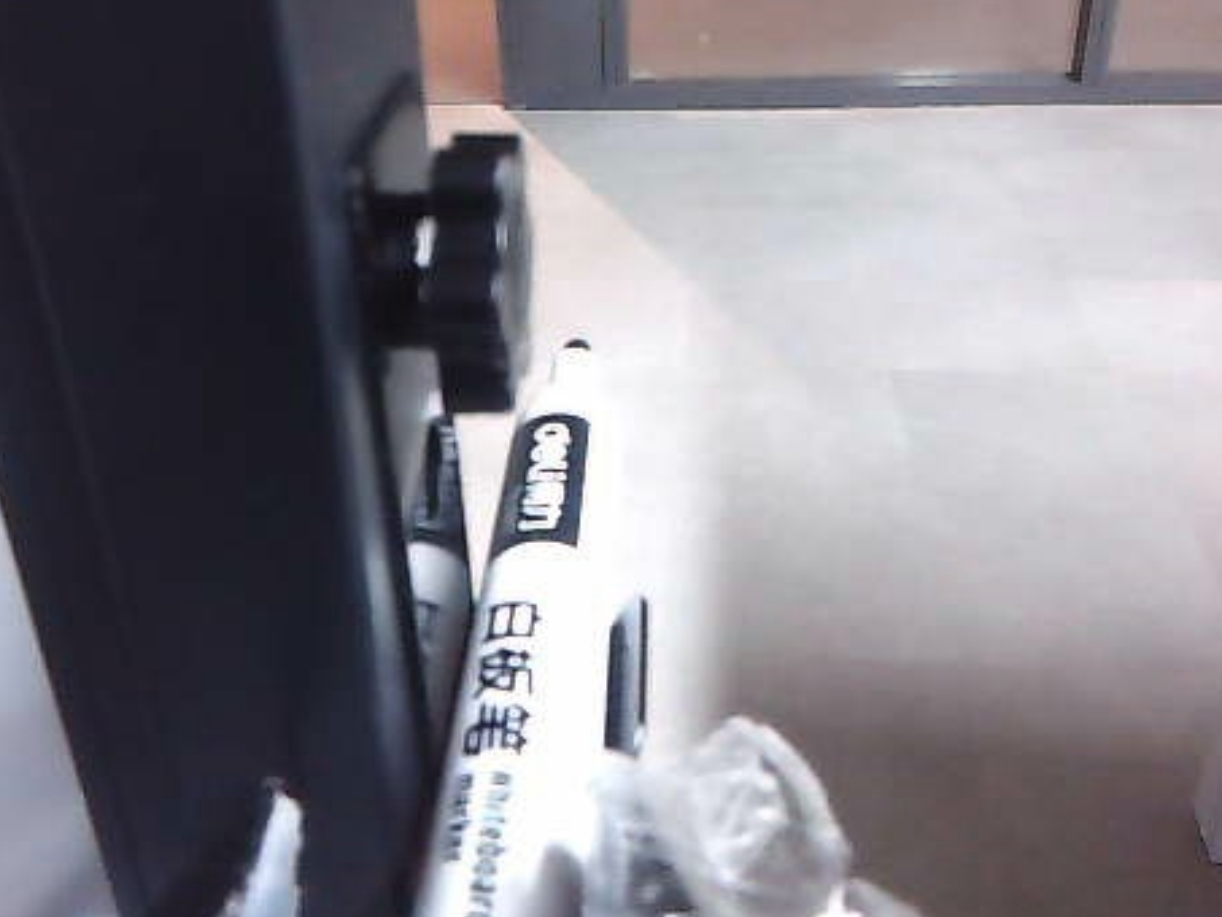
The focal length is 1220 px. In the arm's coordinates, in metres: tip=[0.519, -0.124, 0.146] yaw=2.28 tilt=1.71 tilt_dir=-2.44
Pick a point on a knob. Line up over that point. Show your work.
Knob: pixel (454, 268)
Spot straight below the gripper: (448, 797)
Error right in the picture ≈ 0.003 m
Error up in the picture ≈ 0.008 m
Picture right, in the arm's axes = (cos(yaw), sin(yaw)) = (cos(2.28), sin(2.28)) = (-0.651, 0.759)
Picture up, in the arm's axes = (-sin(yaw), cos(yaw)) = (-0.759, -0.651)
Move = error right × picture right + error up × picture up = 0.003 × (-0.651, 0.759) + 0.008 × (-0.759, -0.651) = (-0.008, -0.003) m
Target = tip + move = (0.519, -0.124) + (-0.008, -0.003) = (0.511, -0.127) m
Distance to move = √((-0.008)² + (-0.003)²) = 0.009 m
Lined up before the move (within 0.02 m)? 0.009 < 0.02, so yes
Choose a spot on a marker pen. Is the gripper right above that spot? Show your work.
Marker pen: pixel (516, 689)
Spot straight below the gripper: (448, 797)
Error right in the picture ≈ 0.005 m
Error up in the picture ≈ 0.013 m
Picture right, in the arm's axes = (cos(yaw), sin(yaw)) = (cos(2.28), sin(2.28)) = (-0.651, 0.759)
Picture up, in the arm's axes = (-sin(yaw), cos(yaw)) = (-0.759, -0.651)
Move = error right × picture right + error up × picture up = 0.005 × (-0.651, 0.759) + 0.013 × (-0.759, -0.651) = (-0.013, -0.005) m
Target = tip + move = (0.519, -0.124) + (-0.013, -0.005) = (0.506, -0.129) m
Distance to move = √((-0.013)² + (-0.005)²) = 0.014 m
Lined up (within 0.02 m)? 0.014 < 0.02, so yes
